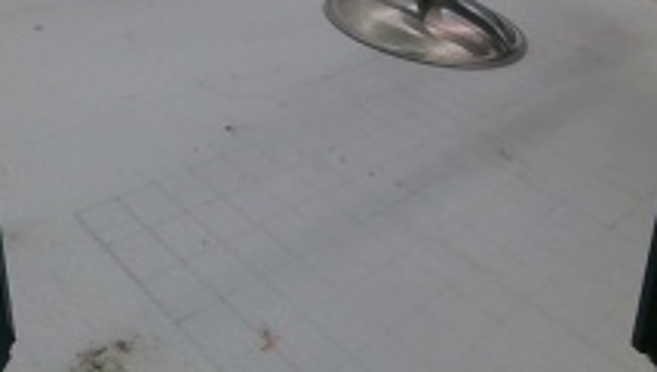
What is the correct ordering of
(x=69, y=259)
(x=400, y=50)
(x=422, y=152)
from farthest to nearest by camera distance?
(x=400, y=50)
(x=422, y=152)
(x=69, y=259)

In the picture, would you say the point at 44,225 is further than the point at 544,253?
No

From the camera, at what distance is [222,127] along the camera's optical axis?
1.112 feet

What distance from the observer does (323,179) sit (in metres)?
0.317

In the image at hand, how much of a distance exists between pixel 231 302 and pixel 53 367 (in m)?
0.066

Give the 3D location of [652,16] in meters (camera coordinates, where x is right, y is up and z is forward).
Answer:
(0.287, 0.151, 0.629)

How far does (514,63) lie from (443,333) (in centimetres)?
28.0

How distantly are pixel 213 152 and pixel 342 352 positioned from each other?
0.128m

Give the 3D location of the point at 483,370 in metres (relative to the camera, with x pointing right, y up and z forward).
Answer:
(0.053, -0.065, 0.241)

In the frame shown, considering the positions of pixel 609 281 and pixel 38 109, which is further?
pixel 38 109

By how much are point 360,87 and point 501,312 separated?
181 mm

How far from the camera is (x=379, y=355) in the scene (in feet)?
0.773

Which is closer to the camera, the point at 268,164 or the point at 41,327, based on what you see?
the point at 41,327

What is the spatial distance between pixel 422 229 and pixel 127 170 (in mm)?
134

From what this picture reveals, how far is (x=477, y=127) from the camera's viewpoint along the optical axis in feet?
1.279

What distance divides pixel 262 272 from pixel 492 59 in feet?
0.910

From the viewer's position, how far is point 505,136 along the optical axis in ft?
1.267

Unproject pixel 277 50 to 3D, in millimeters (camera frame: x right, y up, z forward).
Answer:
(-34, 87, 427)

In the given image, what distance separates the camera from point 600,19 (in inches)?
23.34

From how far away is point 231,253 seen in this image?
0.864 feet

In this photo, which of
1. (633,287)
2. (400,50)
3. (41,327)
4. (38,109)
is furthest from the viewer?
(400,50)

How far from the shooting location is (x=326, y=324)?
243 millimetres

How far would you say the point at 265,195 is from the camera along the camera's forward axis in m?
0.299
